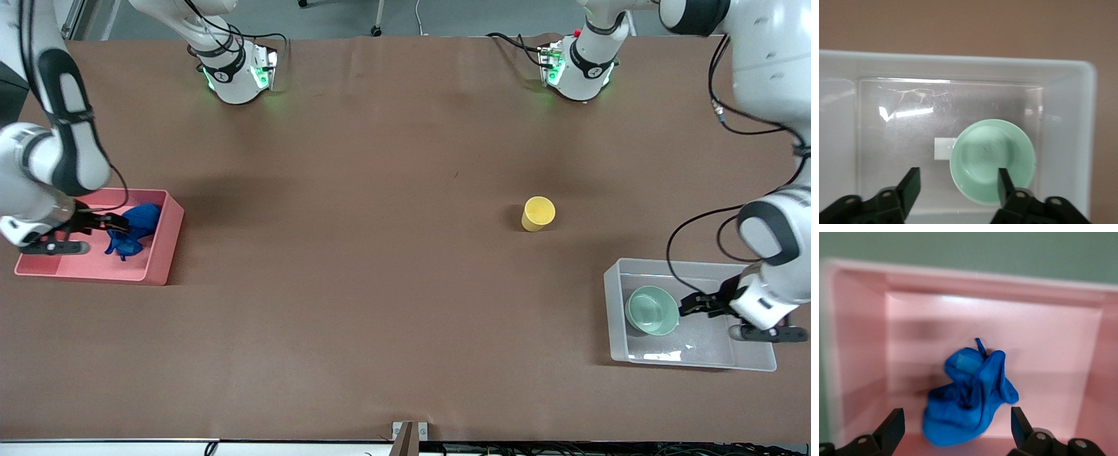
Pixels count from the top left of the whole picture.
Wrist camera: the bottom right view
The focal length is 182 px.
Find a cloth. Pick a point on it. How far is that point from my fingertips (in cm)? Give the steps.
Where the fingertips would meet: at (957, 410), depth ≈ 16.4 cm
Cloth: at (971, 398), depth ≈ 23.7 cm
Ahead = object depth - fingertip depth = 23.7 - 16.4 = 7.3 cm
Right of the fingertips ≈ 1.3 cm
Down from the fingertips ≈ 1.1 cm
Distance = √(ahead² + right² + down²) = √(7.3² + 1.3² + 1.1²) = 7.5 cm
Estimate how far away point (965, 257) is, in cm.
22.7
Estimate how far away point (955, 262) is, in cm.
22.8
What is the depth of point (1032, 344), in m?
0.253
